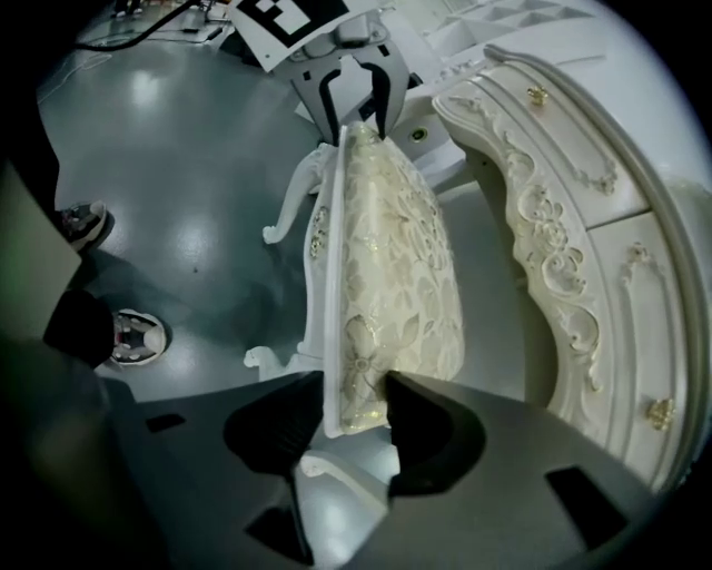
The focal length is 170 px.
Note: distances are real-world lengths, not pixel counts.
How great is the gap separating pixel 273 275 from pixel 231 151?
498 millimetres

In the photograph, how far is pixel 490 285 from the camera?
18.52 inches

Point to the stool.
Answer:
[395,257]

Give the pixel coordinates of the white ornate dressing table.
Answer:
(556, 222)

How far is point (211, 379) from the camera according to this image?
32.6 centimetres

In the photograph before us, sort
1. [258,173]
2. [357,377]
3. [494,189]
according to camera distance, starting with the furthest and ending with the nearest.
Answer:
1. [258,173]
2. [494,189]
3. [357,377]

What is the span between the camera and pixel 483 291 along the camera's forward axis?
48.6 cm

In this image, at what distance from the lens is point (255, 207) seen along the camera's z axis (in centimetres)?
47.6

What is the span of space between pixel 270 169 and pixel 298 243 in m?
0.32

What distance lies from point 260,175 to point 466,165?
0.74 meters

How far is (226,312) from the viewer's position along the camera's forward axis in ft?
1.32

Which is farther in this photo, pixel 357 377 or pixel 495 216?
pixel 495 216

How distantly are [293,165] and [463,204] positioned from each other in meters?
0.71

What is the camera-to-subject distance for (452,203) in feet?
1.99

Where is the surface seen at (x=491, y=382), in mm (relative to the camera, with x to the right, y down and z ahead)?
(434, 314, 409)

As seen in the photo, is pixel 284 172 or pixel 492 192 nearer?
pixel 492 192

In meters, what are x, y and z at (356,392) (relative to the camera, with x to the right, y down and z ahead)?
(0.000, 0.061, 0.085)

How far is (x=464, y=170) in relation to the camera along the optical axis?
0.47 metres

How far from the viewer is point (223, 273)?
39.6 cm
